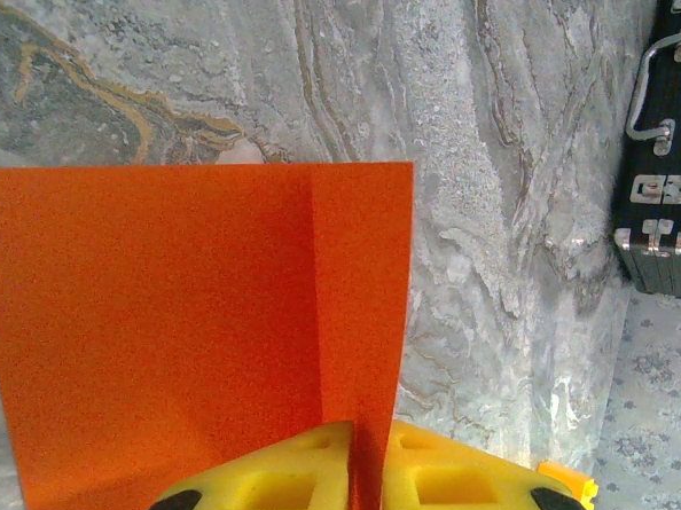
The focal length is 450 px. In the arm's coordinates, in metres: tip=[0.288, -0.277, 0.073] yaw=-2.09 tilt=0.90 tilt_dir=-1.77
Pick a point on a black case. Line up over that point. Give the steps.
Black case: pixel (668, 178)
Spot straight below the gripper: (220, 376)
Offset right in the image ≈ 0.420 m
Offset up in the image ≈ 0.058 m
Image right, in the arm's axes = (cos(yaw), sin(yaw)) = (cos(-2.09), sin(-2.09)) = (-0.496, -0.868)
Image up, in the arm's axes = (-sin(yaw), cos(yaw)) = (0.868, -0.496)
Move = offset right * image right + offset up * image up = 0.420 * (-0.496, -0.868) + 0.058 * (0.868, -0.496) = (-0.158, -0.393) m
New position = tip + move = (0.288, -0.277) + (-0.158, -0.393) = (0.130, -0.670) m
Length of the move = sqrt((-0.158)^2 + (-0.393)^2) = 0.424 m
Lined up before moving (within 0.02 m)? 0.424 >= 0.02, so no
